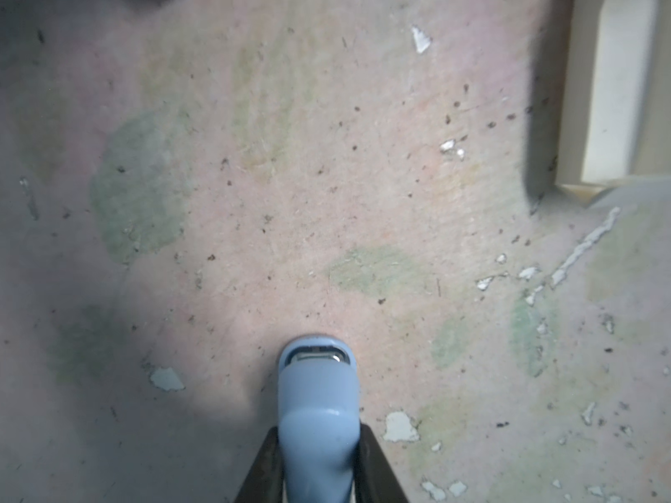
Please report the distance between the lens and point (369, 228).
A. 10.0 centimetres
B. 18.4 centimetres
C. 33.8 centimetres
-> A.
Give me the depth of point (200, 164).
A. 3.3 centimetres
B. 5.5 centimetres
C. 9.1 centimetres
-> C.
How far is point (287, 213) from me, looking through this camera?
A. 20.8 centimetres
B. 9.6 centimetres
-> B.
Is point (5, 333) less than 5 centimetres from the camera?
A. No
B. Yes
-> A.
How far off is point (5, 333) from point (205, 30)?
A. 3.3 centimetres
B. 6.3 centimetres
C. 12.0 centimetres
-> C.
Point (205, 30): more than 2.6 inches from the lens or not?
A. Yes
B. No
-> A.
